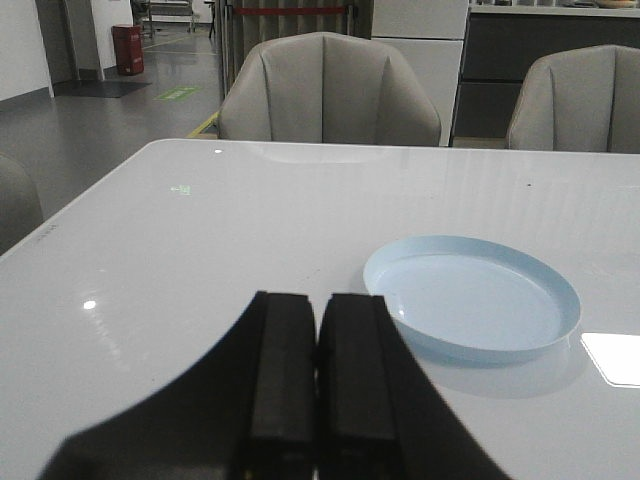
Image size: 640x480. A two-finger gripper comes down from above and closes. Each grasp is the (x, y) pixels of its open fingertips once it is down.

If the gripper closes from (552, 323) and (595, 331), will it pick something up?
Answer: No

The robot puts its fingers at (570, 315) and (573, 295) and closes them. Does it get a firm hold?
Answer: No

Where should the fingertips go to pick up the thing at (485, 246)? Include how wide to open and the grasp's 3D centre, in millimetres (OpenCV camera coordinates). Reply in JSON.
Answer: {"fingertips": [[545, 290], [583, 297]], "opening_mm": 32, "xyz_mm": [225, 70, 455]}

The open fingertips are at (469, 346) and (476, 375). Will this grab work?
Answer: Yes

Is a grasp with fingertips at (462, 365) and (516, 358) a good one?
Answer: No

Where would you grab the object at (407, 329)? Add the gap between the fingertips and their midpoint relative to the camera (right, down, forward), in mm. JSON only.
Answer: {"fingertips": [[488, 343], [491, 382]], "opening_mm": 43, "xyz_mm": [126, 108, 369]}

